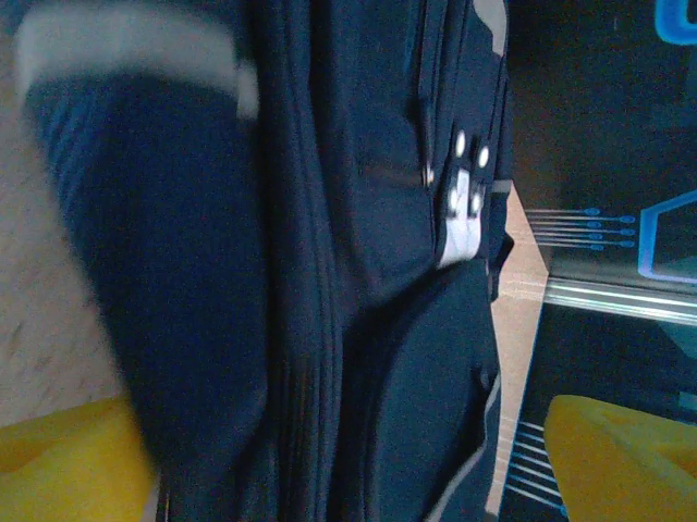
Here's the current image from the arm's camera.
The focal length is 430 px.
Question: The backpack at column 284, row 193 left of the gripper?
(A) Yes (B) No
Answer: A

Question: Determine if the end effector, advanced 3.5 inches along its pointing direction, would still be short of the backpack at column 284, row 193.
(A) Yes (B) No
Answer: B

